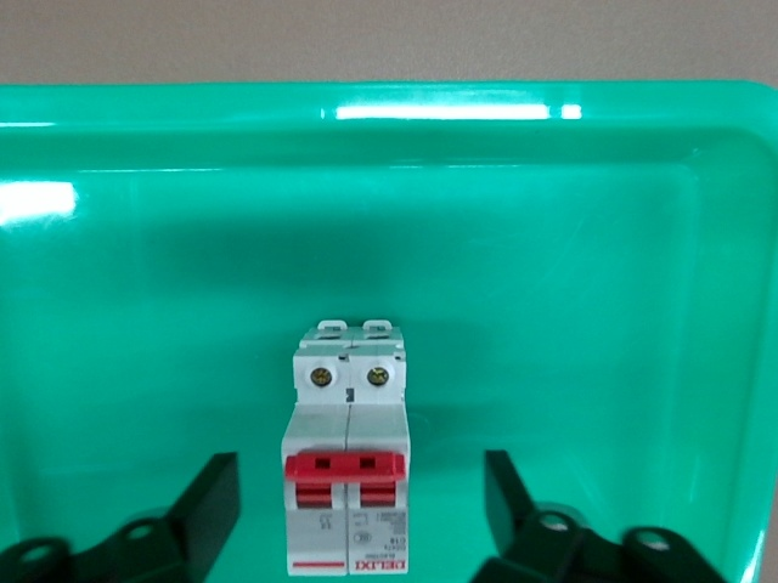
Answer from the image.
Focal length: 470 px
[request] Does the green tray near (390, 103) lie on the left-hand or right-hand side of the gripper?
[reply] Measured against the claw, the green tray near (390, 103) lies right.
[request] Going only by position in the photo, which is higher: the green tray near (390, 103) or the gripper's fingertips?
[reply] The green tray near (390, 103) is higher in the photo.
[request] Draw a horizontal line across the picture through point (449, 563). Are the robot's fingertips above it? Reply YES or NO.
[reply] YES.
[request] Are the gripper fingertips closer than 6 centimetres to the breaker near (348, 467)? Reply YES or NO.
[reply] YES.
